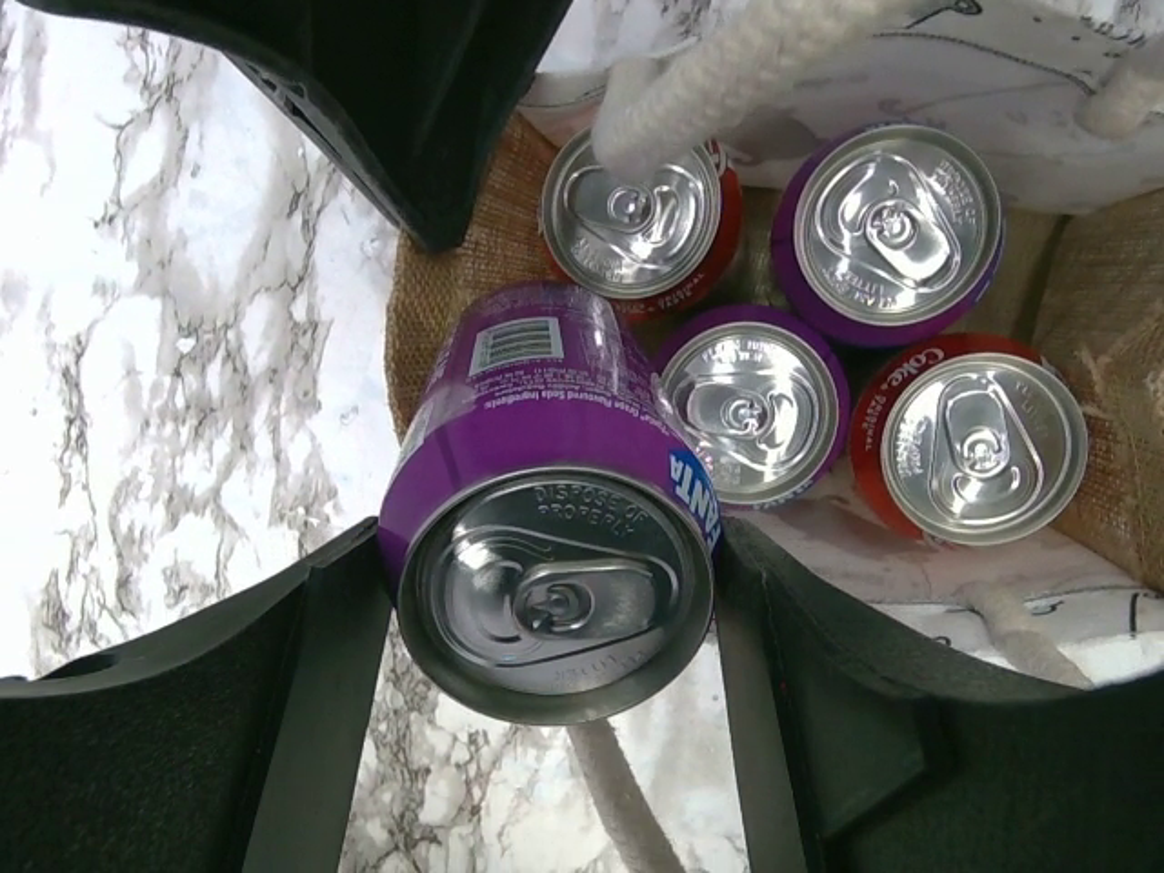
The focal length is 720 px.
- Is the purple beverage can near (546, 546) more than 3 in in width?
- no
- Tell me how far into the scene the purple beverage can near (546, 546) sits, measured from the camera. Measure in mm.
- approx. 115 mm
